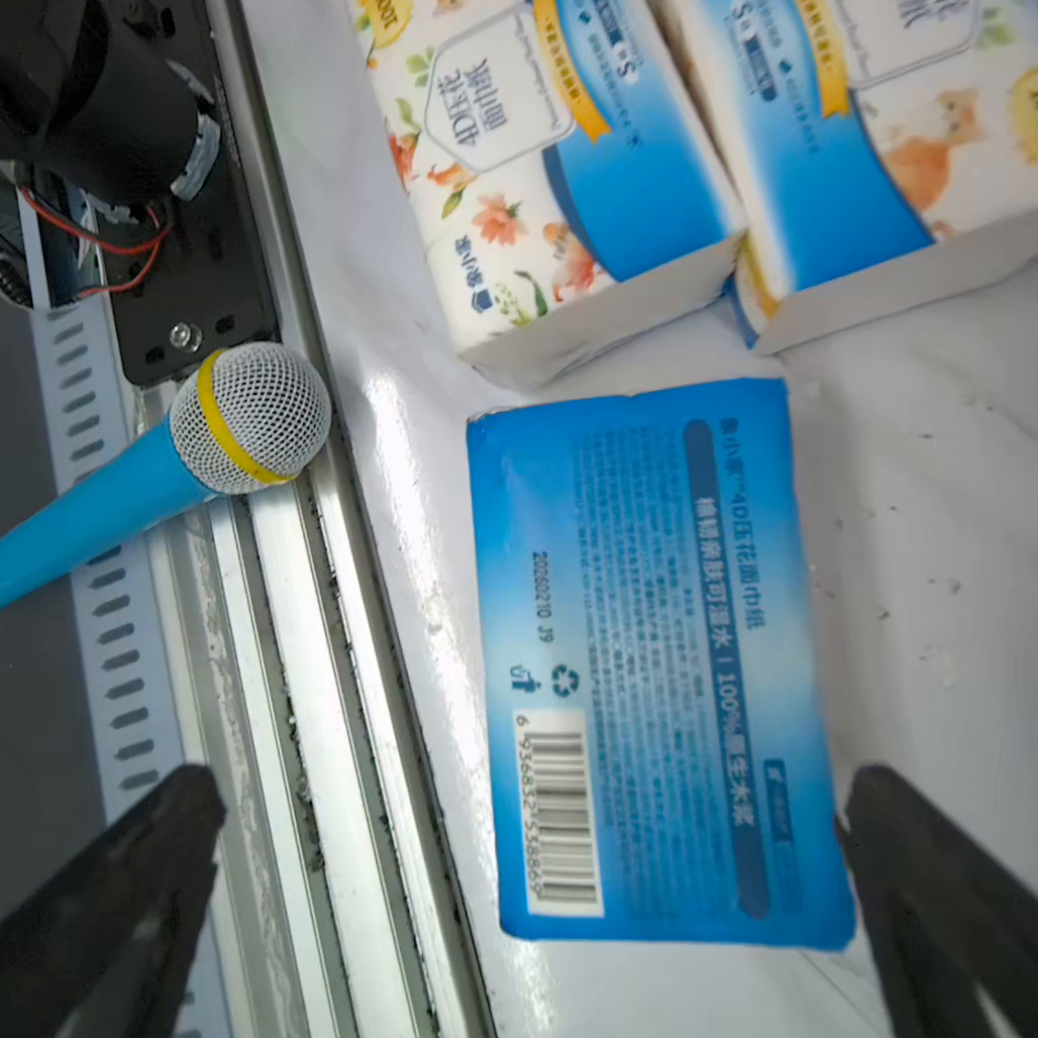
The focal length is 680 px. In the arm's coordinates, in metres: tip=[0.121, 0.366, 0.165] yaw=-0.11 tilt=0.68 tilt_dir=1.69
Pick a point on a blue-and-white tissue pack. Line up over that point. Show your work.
Blue-and-white tissue pack: at (662, 775)
Where the gripper would land: (589, 703)
Offset right in the image: about 0.019 m
Offset up in the image: about -0.015 m
Image right, in the arm's axes = (cos(yaw), sin(yaw)) = (cos(-0.11), sin(-0.11)) = (0.994, -0.110)
Image up, in the arm's axes = (-sin(yaw), cos(yaw)) = (0.110, 0.994)
Move = offset right * image right + offset up * image up = 0.019 * (0.994, -0.110) + (-0.015) * (0.110, 0.994) = (0.017, -0.017) m
Target = tip + move = (0.121, 0.366) + (0.017, -0.017) = (0.138, 0.349) m
Length of the move = sqrt(0.017^2 + (-0.017)^2) = 0.024 m
Lined up already (within 0.02 m)? 0.024 >= 0.02, so no
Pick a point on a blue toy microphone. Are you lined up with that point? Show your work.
Blue toy microphone: at (244, 431)
Where the gripper would land: (589, 703)
Offset right in the image: about -0.122 m
Offset up in the image: about 0.074 m
Image right, in the arm's axes = (cos(yaw), sin(yaw)) = (cos(-0.11), sin(-0.11)) = (0.994, -0.110)
Image up, in the arm's axes = (-sin(yaw), cos(yaw)) = (0.110, 0.994)
Move = offset right * image right + offset up * image up = -0.122 * (0.994, -0.110) + 0.074 * (0.110, 0.994) = (-0.113, 0.087) m
Target = tip + move = (0.121, 0.366) + (-0.113, 0.087) = (0.008, 0.453) m
Length of the move = sqrt((-0.113)^2 + 0.087^2) = 0.143 m
Lined up (within 0.02 m)? 0.143 >= 0.02, so no
